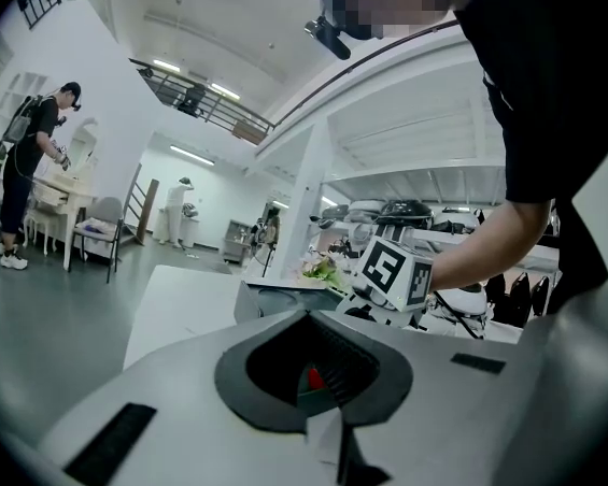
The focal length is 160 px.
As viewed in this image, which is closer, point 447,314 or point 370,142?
point 447,314

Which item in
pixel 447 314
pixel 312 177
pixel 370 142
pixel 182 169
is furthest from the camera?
pixel 182 169

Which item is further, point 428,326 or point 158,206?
point 158,206

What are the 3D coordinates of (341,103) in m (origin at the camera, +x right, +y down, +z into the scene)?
(0.403, -1.502, 1.375)

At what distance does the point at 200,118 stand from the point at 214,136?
696mm

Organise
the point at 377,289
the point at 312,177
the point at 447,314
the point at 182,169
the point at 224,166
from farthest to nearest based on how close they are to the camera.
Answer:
the point at 224,166, the point at 182,169, the point at 312,177, the point at 447,314, the point at 377,289

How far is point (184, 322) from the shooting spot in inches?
9.89

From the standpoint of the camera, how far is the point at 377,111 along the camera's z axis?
1.396 meters

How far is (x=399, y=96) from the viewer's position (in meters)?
1.006

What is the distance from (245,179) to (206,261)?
2900 mm

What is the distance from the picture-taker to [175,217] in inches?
131.48

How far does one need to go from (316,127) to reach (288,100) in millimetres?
3958

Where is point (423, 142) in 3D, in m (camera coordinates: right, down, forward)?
(1.619, -1.343, 1.650)

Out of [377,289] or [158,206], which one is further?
[158,206]

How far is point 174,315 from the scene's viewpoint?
25.4 centimetres

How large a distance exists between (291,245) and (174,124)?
161.20 inches

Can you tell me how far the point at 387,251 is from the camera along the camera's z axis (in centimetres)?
18.7

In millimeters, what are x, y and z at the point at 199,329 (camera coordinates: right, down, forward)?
(-188, 159, 250)

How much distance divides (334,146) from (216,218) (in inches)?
163.60

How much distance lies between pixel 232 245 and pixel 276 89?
5.984 metres

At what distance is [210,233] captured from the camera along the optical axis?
4.505 metres

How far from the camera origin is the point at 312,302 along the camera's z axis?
1.178 feet

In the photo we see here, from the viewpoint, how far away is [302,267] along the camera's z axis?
0.561 meters
